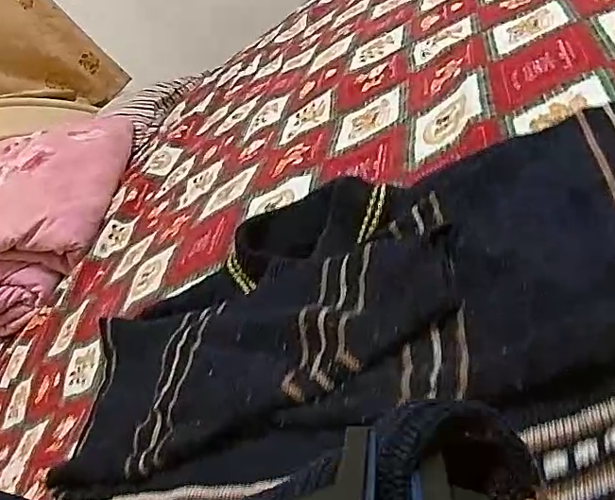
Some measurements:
How far away from the viewer does point (575, 47) sit in cm? Number only. 39.8
Going by depth from the camera, is point (422, 413) the nearer one relative to point (218, 397)? (yes/no) Yes.
Less than 17 centimetres from the camera: is that where point (413, 474) is? (yes/no) Yes.
Okay, point (221, 89) versus point (413, 213): which one's closer to the camera? point (413, 213)
i need the depth for point (395, 350)
In cm, please. Number only. 30.5
